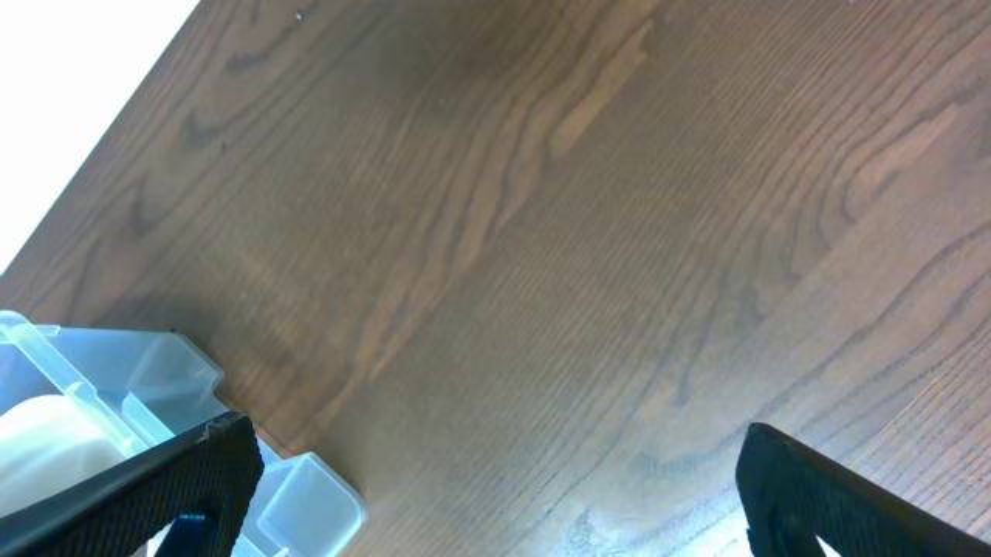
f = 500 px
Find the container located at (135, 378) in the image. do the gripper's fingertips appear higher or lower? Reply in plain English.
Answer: The gripper's fingertips are lower in the image.
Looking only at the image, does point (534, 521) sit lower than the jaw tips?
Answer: Yes.
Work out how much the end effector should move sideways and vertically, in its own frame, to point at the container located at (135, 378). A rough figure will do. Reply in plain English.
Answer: You'd move 26 cm to the left and 14 cm down.
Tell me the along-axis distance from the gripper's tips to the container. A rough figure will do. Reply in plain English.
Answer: About 22 cm along the axis.
